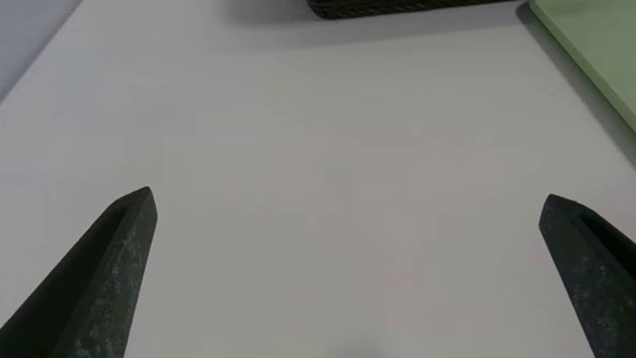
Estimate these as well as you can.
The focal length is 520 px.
### is the camera less than 140 mm away from the table at (309, 172)
No.

### Which is nearer to us in this shot, point (626, 203) or point (403, 334)?
point (403, 334)

### Compute the depth of point (312, 225) in camera coordinates. Measure in millimetres. Leave out the unit.
265

